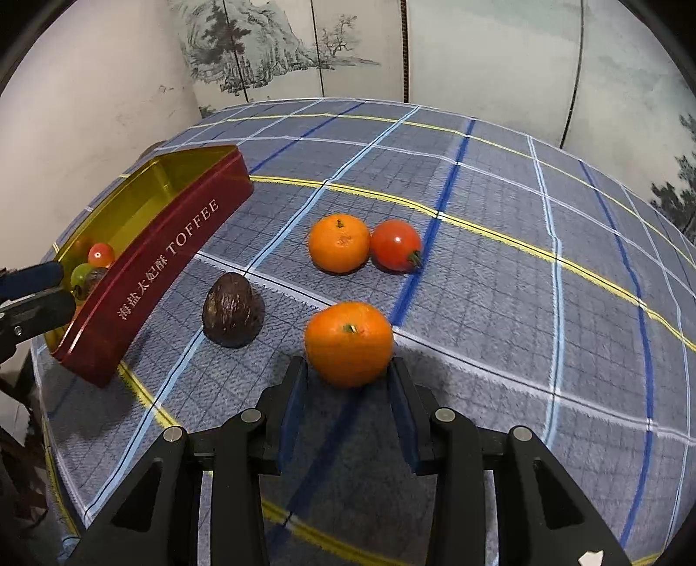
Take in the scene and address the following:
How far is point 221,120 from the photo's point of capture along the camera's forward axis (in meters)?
0.472

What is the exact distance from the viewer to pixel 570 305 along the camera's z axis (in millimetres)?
136

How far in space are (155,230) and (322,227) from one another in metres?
0.120

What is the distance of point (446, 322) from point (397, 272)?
4.4 cm

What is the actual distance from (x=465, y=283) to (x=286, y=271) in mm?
113

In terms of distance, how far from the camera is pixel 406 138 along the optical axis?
0.290 m

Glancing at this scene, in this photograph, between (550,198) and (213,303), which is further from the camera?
(550,198)

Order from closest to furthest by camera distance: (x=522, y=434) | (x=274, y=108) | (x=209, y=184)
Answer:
(x=522, y=434)
(x=209, y=184)
(x=274, y=108)

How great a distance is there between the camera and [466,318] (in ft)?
0.461

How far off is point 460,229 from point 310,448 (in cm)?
17.3

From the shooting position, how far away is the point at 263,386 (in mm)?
127

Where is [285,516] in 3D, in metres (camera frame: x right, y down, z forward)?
(-0.027, 0.099, 0.088)

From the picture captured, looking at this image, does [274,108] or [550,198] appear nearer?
[550,198]

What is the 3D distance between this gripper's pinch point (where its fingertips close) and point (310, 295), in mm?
51

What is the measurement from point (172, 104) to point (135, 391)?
1.899m

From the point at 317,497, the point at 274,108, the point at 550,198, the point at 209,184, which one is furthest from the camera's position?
the point at 274,108

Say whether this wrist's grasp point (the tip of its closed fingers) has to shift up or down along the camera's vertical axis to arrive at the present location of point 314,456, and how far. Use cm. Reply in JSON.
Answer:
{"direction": "down", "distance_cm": 3.6}

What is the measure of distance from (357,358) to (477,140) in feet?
1.148

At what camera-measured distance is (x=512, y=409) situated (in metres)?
0.107

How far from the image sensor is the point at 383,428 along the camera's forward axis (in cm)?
11.1

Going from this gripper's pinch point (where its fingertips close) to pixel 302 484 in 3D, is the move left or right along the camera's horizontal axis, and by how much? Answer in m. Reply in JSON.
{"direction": "left", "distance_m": 0.020}

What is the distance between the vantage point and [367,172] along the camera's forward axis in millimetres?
239

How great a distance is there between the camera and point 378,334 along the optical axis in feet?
0.357

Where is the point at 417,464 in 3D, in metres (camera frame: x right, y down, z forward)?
(0.020, 0.047, 0.063)

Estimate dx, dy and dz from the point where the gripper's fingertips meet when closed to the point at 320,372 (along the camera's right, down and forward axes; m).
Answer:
(-0.012, -0.004, -0.017)

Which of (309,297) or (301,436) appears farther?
(309,297)

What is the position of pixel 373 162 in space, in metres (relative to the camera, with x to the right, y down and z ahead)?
(0.029, -0.139, 0.252)
